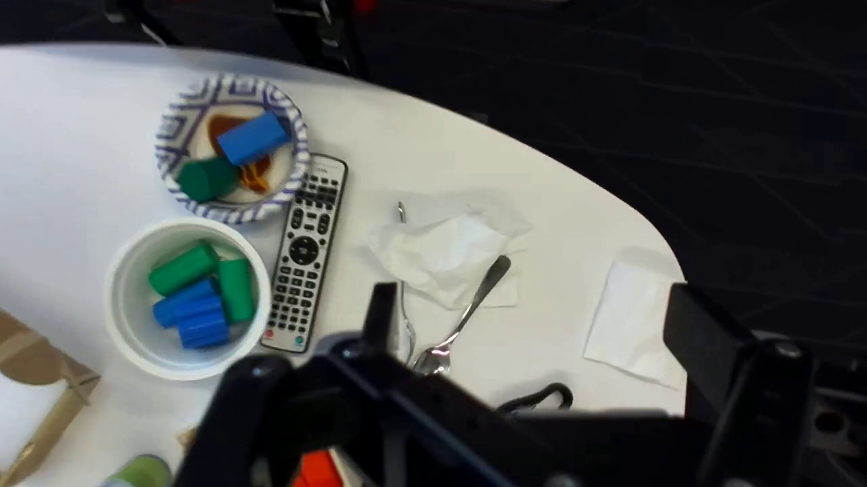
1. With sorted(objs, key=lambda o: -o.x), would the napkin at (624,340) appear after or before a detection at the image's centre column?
before
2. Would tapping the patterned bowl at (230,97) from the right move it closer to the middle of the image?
no
